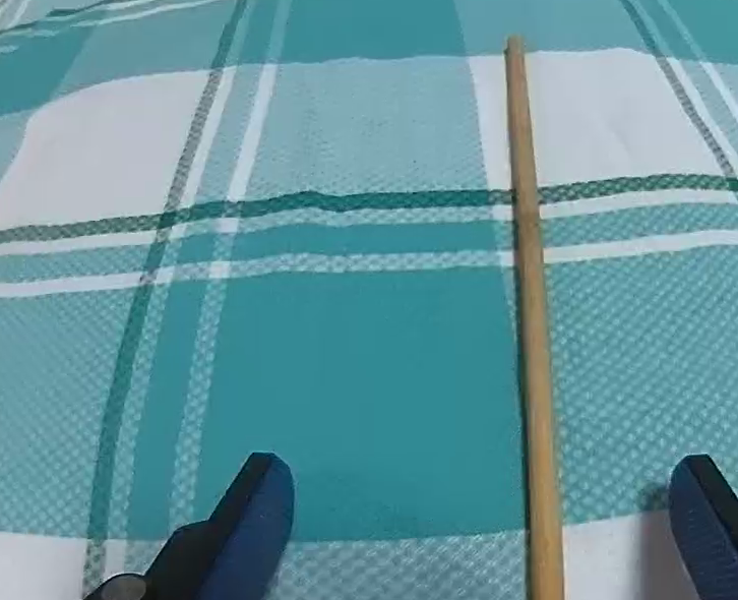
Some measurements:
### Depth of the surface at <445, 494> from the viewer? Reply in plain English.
That's 12.3 centimeters.

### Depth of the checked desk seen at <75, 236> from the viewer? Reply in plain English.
That's 18.2 centimeters.

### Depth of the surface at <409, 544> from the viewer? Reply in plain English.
That's 11.7 centimeters.

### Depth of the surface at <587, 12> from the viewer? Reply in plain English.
That's 23.9 centimeters.

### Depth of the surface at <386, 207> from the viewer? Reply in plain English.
That's 17.4 centimeters.

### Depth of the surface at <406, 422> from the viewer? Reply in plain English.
That's 13.4 centimeters.

